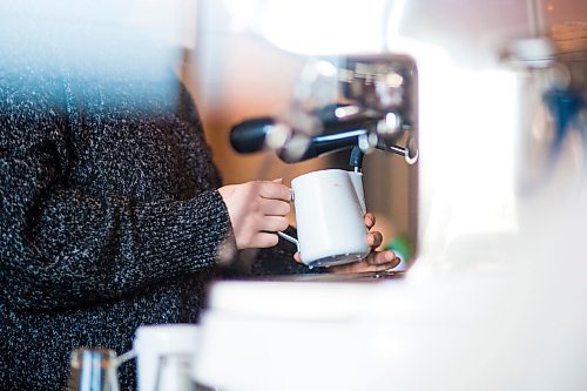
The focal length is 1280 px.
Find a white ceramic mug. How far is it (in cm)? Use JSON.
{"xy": [330, 217], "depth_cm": 144.6}
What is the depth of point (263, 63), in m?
1.705
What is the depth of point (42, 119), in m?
1.472
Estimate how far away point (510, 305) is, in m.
0.997
